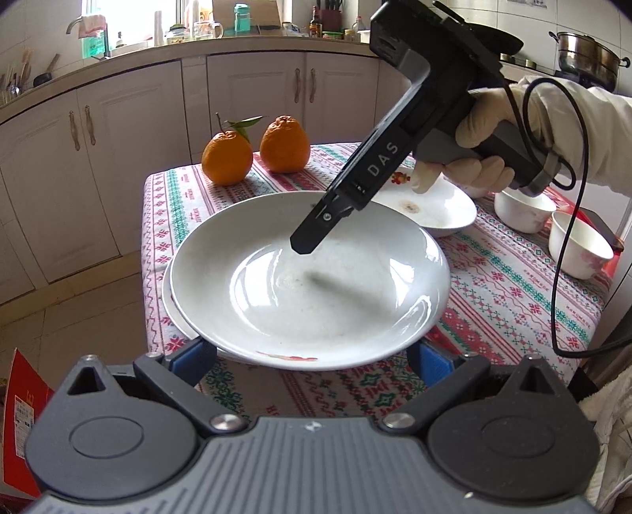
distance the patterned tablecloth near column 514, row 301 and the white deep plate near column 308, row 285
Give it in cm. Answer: 21.6
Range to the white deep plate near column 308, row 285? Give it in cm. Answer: 18.8
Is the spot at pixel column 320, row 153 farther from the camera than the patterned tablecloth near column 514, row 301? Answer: yes
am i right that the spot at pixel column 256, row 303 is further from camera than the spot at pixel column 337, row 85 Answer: no
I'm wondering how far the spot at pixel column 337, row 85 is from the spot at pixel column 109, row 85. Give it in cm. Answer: 88.8
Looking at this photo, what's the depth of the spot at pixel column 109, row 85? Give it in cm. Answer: 63.7
